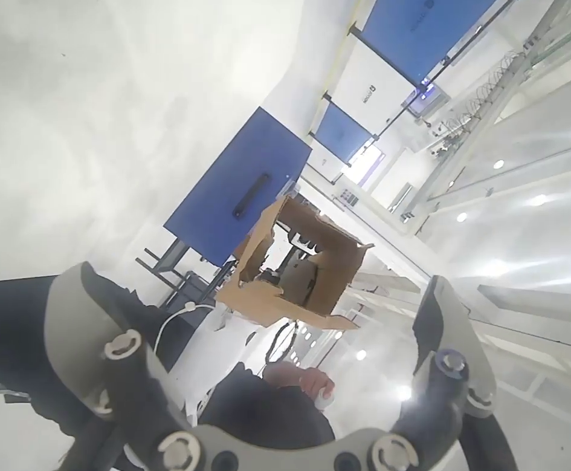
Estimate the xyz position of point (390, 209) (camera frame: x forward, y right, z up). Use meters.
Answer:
(6.864, 2.461, 0.607)

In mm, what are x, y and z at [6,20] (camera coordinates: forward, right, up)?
(174, -172, 134)

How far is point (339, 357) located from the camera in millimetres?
6957

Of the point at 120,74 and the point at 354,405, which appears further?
the point at 354,405

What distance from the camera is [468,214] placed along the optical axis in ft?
19.683

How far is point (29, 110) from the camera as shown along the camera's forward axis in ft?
0.743

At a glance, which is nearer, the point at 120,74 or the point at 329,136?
the point at 120,74

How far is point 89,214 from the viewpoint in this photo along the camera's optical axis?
38.6cm

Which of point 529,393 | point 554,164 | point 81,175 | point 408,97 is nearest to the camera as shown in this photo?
point 81,175

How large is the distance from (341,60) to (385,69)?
637 millimetres

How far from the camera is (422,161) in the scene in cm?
673.8

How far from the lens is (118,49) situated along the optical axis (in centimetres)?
26.8

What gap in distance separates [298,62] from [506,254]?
470.2 cm

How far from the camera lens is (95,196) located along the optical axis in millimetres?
374

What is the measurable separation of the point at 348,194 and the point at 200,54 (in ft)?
20.313

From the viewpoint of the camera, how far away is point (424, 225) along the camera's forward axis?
6869 millimetres

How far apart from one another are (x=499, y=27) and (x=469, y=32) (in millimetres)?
2378

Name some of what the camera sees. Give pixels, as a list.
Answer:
- carton (300, 268)
